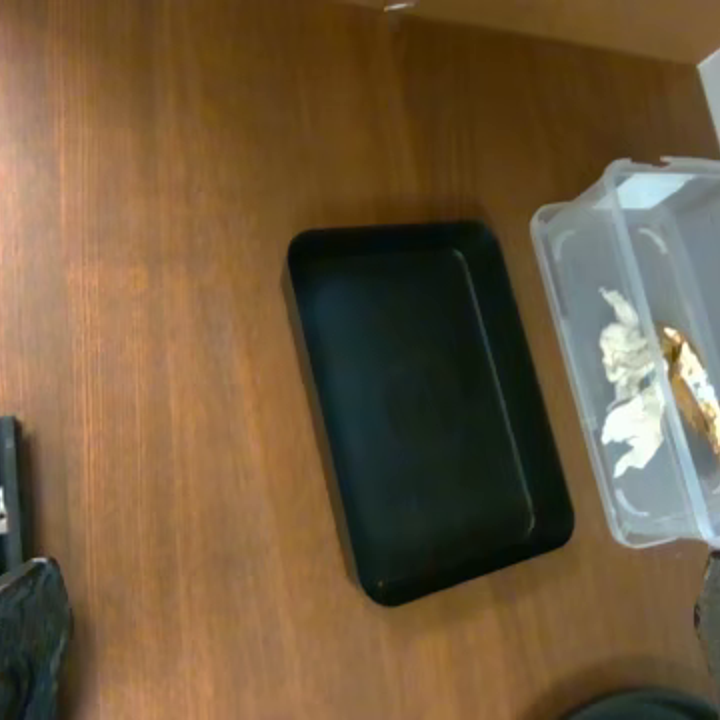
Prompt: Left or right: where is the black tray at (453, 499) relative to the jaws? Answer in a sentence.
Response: In the photo, the black tray at (453, 499) is found to the right of the gripper.

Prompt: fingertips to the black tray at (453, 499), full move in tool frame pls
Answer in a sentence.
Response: Shift 0.049 meters to the right, 0.254 meters down and 0.344 meters forward.

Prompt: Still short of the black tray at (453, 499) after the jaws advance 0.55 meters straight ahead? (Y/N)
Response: N.

